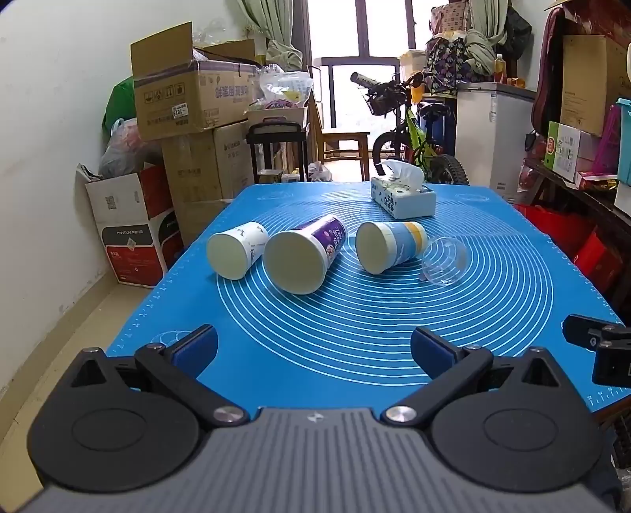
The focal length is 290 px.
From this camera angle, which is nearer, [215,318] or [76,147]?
[215,318]

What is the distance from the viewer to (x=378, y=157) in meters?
1.844

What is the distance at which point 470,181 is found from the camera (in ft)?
5.313

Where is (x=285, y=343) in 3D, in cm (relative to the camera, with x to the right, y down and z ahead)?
(-3.2, 8.5, 29.0)

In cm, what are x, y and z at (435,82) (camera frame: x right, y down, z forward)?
(84.6, -125.7, 170.1)

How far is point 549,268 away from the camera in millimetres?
360

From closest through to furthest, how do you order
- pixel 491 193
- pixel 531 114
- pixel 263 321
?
pixel 263 321 → pixel 491 193 → pixel 531 114

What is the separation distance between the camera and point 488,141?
1.306m

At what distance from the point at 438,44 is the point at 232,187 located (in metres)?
1.864

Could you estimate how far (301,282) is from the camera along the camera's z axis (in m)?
0.348

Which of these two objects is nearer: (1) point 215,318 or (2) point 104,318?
(1) point 215,318

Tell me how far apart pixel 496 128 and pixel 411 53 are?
59.03 inches

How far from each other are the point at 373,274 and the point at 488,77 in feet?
6.270

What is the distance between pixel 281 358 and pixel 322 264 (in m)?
0.112

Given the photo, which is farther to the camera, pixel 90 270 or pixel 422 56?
pixel 422 56

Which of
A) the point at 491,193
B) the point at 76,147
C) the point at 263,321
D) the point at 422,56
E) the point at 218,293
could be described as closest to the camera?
the point at 263,321

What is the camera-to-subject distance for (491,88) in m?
1.130

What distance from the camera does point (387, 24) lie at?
91.74 inches

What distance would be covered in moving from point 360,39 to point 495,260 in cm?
308.9

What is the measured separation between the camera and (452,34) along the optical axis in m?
1.502

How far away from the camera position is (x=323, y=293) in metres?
0.358

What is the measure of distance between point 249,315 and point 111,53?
1.442 meters

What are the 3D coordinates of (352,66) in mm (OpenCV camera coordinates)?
(377, -2025, 2620)
